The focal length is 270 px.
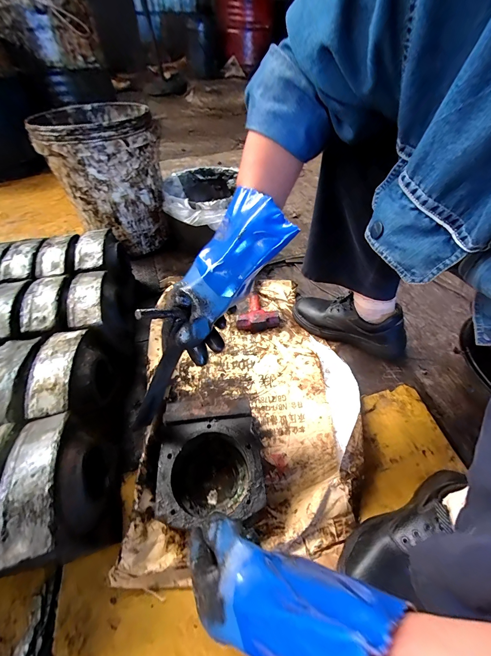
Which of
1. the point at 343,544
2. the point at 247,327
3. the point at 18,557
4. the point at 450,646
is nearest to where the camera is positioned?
the point at 450,646

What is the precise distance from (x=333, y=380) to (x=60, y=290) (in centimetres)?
59.0

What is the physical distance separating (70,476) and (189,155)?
1403mm

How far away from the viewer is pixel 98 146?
0.607 metres

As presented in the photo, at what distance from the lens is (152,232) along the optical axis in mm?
812

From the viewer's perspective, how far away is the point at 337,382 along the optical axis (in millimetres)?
575

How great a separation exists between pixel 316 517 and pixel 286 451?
0.346 ft

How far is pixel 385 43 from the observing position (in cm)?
20.3

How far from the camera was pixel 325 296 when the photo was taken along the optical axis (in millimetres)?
776

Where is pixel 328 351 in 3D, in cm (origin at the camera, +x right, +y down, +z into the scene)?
(19.4, 5.5, 62.4)

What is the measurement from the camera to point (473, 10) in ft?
0.544

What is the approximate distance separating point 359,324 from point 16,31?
154.8 centimetres

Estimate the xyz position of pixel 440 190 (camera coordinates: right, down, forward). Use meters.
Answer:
(0.155, -0.109, 0.212)

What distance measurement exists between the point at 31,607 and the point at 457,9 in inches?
29.40

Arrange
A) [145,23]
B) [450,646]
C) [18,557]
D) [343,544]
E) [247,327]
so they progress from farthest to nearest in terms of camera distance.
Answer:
[145,23] > [247,327] > [343,544] > [18,557] > [450,646]

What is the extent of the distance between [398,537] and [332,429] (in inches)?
6.72

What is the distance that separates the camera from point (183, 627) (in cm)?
35.6

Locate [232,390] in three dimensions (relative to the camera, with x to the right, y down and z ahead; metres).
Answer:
(-0.027, 0.133, 0.571)

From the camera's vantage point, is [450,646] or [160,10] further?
[160,10]

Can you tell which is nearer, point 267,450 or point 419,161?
point 419,161

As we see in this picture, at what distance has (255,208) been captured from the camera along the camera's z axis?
0.966 feet

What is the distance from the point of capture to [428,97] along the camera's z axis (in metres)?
0.209

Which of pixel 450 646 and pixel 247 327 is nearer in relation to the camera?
pixel 450 646
